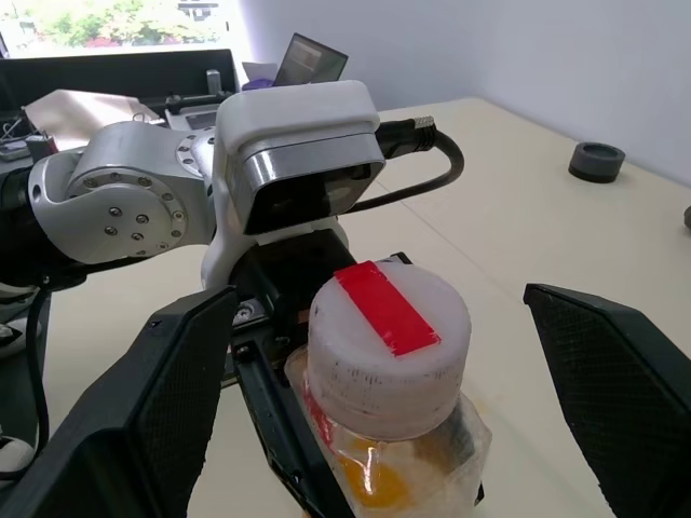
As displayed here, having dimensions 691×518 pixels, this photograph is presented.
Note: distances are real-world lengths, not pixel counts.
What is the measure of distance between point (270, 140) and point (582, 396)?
0.092 metres

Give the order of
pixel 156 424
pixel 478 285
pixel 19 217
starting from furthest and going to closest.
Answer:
pixel 478 285 > pixel 19 217 > pixel 156 424

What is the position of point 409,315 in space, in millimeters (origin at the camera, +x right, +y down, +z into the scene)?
(17, 13, 96)

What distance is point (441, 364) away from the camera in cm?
8.7

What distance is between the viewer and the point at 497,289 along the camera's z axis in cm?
40.4

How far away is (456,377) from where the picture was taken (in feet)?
0.303

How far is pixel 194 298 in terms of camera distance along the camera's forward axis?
0.089m

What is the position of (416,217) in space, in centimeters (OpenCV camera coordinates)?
(9.8, -4.7, 50.5)

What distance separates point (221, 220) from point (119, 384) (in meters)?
0.099

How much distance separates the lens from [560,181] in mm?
594

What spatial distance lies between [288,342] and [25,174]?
17.1 cm

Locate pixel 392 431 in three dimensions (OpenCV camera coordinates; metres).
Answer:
(0.013, 0.038, 0.093)

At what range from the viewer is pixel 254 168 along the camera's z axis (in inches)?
4.40

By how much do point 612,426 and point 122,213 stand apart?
0.201m

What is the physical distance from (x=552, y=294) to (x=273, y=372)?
0.082 metres

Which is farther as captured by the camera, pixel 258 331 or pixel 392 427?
pixel 258 331

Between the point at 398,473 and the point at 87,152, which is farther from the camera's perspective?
the point at 87,152

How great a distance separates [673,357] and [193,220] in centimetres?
19.3

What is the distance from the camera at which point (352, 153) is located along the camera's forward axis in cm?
12.0

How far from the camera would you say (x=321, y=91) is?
119 mm

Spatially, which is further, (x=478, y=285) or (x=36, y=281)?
(x=478, y=285)

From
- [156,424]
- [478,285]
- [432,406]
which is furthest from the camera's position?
[478,285]

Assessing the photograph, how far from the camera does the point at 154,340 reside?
71 millimetres
